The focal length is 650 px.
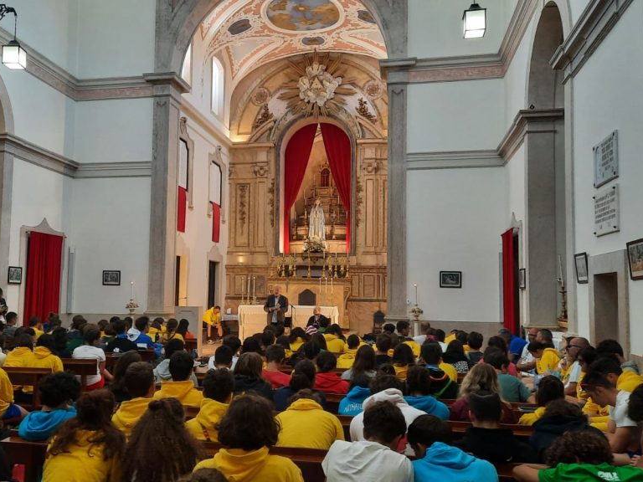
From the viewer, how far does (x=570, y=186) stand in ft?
27.6

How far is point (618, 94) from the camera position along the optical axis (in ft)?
21.7

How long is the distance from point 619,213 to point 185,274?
12.7 meters

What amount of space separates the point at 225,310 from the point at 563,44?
49.5 ft

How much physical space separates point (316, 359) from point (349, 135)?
56.1ft

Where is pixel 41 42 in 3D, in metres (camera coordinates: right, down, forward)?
(-5.90, -4.19, 13.36)

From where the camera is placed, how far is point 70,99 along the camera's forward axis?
1459 cm

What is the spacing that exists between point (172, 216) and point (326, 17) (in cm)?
831

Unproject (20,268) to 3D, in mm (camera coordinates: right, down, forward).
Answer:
(-5969, 540, 12557)

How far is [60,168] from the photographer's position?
1416 centimetres

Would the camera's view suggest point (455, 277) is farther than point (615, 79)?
Yes

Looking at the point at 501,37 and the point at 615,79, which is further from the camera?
the point at 501,37

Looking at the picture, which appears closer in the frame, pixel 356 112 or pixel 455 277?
pixel 455 277

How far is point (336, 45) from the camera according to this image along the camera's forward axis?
21129 millimetres

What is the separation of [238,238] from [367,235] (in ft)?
14.3

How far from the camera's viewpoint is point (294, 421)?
3648mm

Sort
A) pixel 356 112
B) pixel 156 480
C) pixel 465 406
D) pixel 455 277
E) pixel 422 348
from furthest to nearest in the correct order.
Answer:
pixel 356 112 → pixel 455 277 → pixel 422 348 → pixel 465 406 → pixel 156 480

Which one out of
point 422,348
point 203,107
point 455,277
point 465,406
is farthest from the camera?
point 203,107

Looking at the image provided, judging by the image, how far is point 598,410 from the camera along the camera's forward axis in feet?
16.3

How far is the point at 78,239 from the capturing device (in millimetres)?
14661

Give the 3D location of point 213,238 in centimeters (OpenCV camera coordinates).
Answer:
(-338, -7, 2024)

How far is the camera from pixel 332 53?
71.4 ft

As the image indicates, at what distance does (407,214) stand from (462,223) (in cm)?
113
